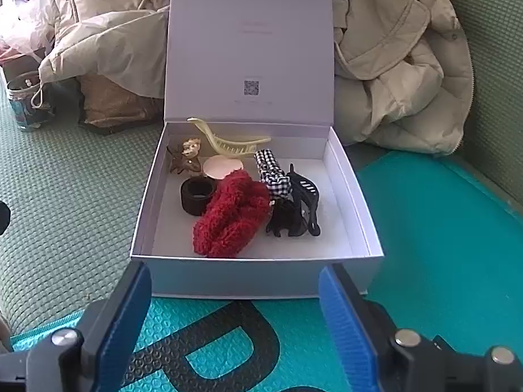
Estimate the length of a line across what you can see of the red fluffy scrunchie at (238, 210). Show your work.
Physical size ≈ 5.2 cm
Edge pixels: (208, 204), (256, 232)
Size in pixels = √((256 − 208)² + (232 − 204)²) = 56 px
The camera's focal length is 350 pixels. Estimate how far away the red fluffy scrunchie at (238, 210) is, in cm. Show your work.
Distance = focal length × physical size / size in pixels = 350 × 5.2 / 56 = 32.5 cm
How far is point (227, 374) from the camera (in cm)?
26.4
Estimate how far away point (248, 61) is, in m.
0.444
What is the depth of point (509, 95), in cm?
43.1
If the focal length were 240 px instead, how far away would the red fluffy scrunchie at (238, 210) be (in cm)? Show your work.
Distance = focal length × physical size / size in pixels = 240 × 5.2 / 56 = 22.3 cm
